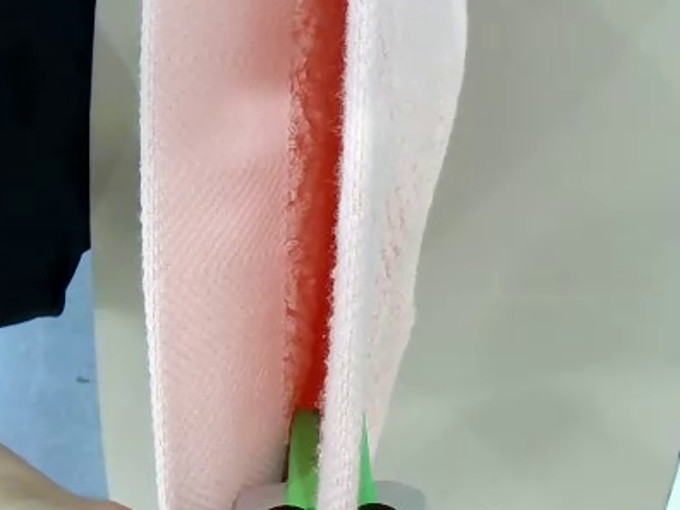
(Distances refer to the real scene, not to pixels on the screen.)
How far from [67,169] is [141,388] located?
9.59 inches

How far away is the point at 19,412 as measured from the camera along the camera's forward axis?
1.80 metres

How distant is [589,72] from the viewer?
0.48 metres

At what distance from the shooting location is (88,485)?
178.0 centimetres

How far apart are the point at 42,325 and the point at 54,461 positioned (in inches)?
18.24

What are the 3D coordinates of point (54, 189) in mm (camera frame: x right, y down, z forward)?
(-291, -69, 590)

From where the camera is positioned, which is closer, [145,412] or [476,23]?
[476,23]

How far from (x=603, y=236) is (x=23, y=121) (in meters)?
0.54

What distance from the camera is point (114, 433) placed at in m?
0.64

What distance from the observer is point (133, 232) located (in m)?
0.60

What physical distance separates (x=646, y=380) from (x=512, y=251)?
171 mm

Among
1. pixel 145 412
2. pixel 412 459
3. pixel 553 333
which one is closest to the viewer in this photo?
pixel 553 333

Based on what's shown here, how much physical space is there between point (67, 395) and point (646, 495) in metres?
1.67

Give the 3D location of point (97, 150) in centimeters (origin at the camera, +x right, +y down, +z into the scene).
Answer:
(-24.7, -10.8, 59.8)

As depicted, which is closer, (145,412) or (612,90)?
(612,90)

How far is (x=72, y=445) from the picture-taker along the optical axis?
69.69 inches

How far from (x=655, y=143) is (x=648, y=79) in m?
0.05

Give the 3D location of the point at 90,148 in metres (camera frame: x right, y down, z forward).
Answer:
(-0.256, -0.111, 0.601)

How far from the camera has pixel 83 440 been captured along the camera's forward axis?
5.757ft

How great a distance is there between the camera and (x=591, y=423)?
1.712 feet

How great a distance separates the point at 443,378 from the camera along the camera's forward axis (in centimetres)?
54.8

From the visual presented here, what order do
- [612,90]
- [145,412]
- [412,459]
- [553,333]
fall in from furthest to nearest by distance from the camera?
[145,412]
[412,459]
[553,333]
[612,90]

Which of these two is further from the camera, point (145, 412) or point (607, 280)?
point (145, 412)
